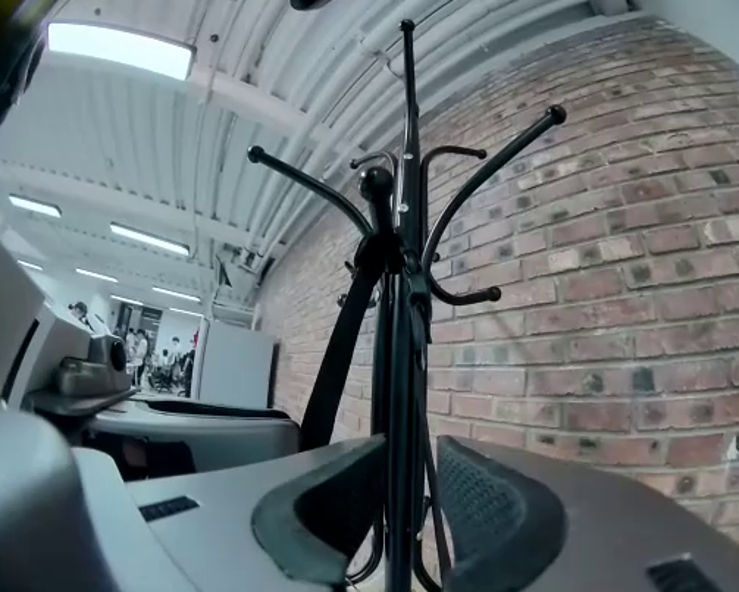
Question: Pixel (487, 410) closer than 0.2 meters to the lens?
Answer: Nope

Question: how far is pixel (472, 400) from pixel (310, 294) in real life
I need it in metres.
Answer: 1.17 meters

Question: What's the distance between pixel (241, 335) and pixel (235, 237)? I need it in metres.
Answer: 1.89 meters

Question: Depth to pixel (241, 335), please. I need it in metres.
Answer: 1.55 meters

